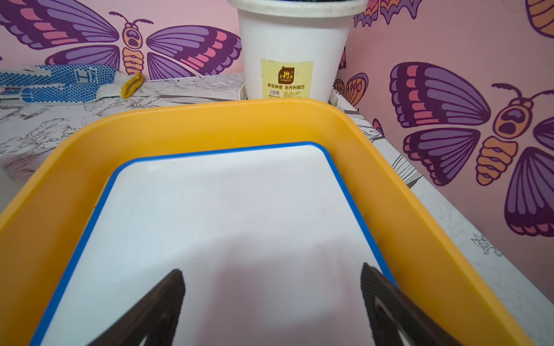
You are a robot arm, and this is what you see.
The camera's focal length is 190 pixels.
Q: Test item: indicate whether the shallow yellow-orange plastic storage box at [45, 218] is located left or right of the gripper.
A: left
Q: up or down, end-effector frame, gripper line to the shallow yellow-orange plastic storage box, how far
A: up 0.4 cm
